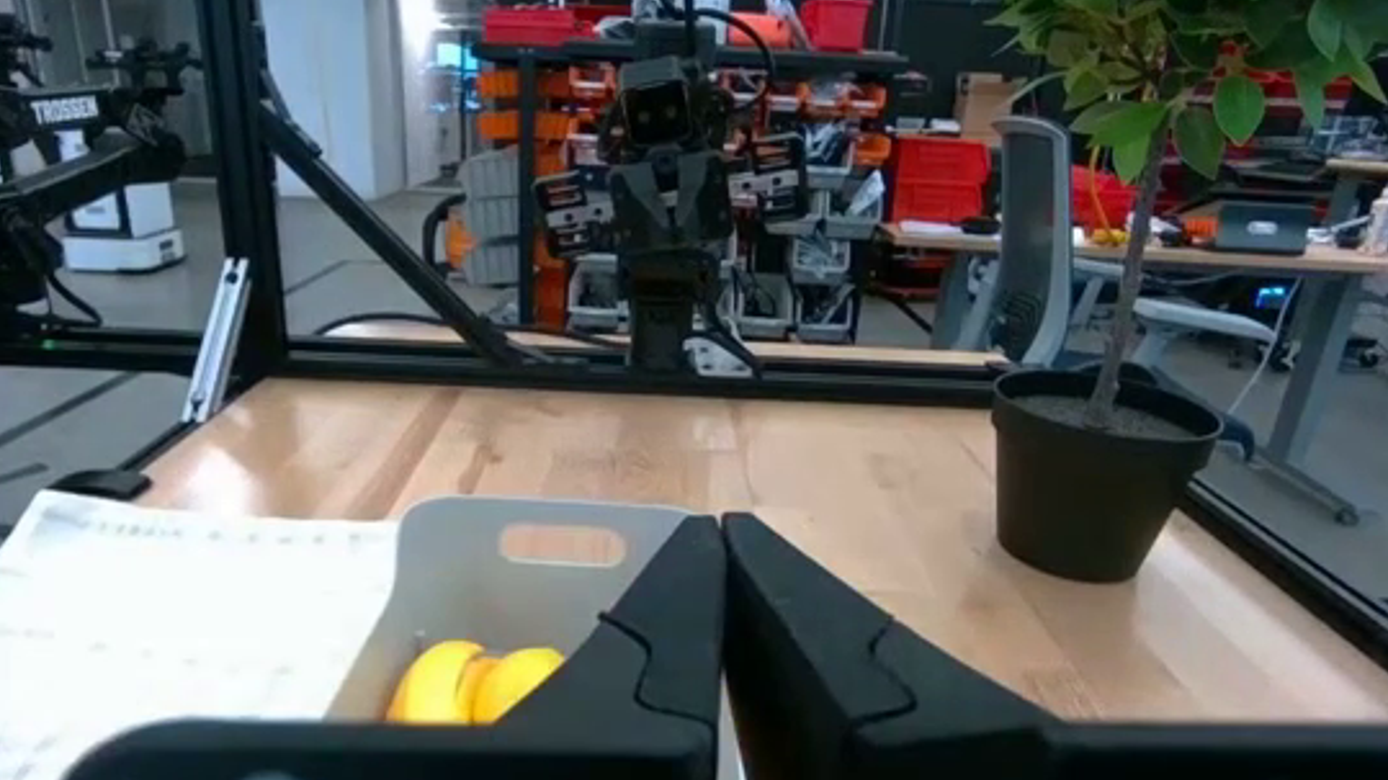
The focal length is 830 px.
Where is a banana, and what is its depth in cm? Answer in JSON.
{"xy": [508, 673], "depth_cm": 33.4}
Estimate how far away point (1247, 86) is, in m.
0.356
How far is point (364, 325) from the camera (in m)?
0.876
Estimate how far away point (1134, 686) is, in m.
0.412
